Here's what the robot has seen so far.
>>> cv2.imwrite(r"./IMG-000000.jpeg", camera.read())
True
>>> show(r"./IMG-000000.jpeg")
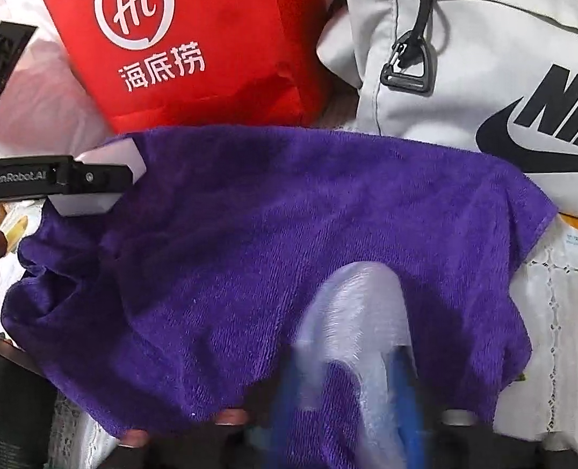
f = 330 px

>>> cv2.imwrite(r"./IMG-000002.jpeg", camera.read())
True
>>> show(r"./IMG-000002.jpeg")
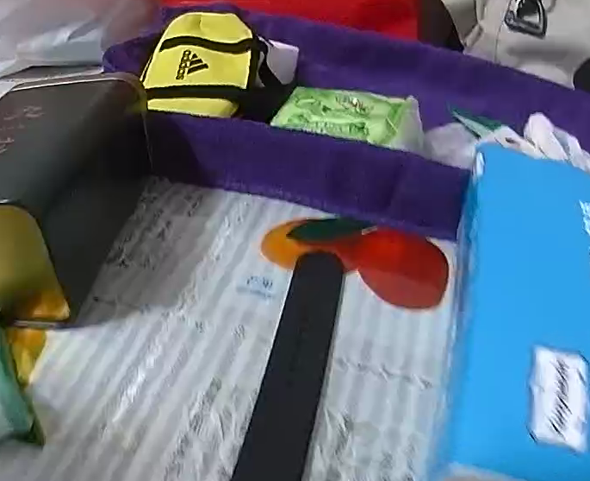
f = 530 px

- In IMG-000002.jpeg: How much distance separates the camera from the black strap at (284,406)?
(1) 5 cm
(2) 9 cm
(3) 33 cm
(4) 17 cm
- 4
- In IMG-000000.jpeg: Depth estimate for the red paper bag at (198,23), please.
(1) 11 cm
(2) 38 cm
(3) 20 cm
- 3
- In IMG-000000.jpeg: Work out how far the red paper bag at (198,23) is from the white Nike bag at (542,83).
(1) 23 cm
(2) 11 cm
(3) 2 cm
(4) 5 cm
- 1
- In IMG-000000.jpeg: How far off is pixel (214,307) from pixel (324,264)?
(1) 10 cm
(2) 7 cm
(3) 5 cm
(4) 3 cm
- 2
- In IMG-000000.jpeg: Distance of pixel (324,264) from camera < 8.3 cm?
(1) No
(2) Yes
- 1
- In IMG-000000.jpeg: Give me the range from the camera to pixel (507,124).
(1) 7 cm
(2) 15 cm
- 2
